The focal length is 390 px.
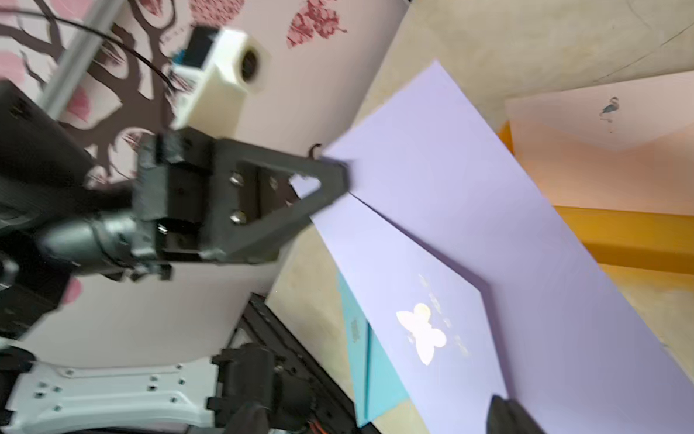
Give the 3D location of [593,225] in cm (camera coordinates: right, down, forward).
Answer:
(24.4, 0.7, 36.9)

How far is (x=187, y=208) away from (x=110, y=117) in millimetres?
544

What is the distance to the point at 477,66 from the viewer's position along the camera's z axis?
1.936ft

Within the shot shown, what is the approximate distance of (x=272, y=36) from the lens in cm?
75.7

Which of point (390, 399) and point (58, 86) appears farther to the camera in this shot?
point (58, 86)

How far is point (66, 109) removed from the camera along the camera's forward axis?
62.9 centimetres

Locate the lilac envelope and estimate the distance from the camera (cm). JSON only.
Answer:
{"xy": [530, 286], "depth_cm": 18.4}

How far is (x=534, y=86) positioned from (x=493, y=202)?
0.376 metres

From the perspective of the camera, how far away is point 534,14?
53.7 centimetres

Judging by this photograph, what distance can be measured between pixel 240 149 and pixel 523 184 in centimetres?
15.8

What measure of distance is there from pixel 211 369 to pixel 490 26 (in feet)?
1.992

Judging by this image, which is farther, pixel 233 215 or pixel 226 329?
pixel 226 329

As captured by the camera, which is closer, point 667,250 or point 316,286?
point 667,250

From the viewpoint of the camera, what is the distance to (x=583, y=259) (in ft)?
0.581

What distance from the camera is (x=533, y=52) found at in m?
0.514

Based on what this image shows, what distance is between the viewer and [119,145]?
0.675 meters

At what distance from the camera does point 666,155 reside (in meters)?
0.298

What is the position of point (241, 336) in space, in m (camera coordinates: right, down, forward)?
(-0.208, 0.219, 0.820)
